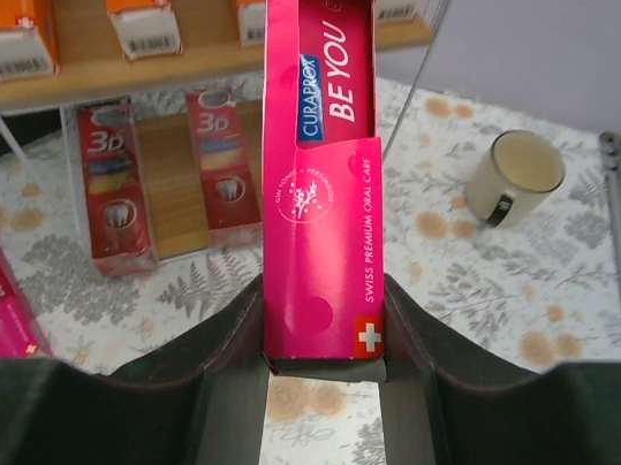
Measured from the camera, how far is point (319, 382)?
44.9 cm

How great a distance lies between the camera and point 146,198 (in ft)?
1.568

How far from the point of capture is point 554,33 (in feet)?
1.861

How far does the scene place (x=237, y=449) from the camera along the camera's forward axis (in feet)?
0.280

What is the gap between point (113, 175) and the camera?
18.62 inches

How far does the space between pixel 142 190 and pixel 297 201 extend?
37.9cm

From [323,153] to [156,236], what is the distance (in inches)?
15.53

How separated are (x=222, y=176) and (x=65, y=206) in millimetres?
181

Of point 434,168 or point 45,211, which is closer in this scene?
point 45,211

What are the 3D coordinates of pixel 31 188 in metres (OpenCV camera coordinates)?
(-0.311, -0.050, 0.512)

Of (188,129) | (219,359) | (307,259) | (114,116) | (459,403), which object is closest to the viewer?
(459,403)

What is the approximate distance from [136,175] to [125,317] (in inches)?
5.70

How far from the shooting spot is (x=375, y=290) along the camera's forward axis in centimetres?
12.4

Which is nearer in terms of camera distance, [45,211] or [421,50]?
[45,211]

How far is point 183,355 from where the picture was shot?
8.1 cm

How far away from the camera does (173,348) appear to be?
0.087 meters

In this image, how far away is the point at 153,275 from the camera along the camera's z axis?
18.95 inches

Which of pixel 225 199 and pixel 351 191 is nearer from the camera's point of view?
pixel 351 191

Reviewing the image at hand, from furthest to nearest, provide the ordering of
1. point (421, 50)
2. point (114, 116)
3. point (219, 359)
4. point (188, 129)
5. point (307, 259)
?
1. point (421, 50)
2. point (188, 129)
3. point (114, 116)
4. point (307, 259)
5. point (219, 359)

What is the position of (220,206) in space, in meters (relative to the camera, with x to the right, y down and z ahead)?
(-0.092, -0.027, 0.469)

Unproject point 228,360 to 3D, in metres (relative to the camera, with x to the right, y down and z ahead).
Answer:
(-0.014, 0.022, 0.079)

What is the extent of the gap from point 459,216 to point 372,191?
1.525 feet

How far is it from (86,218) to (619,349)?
1.944ft
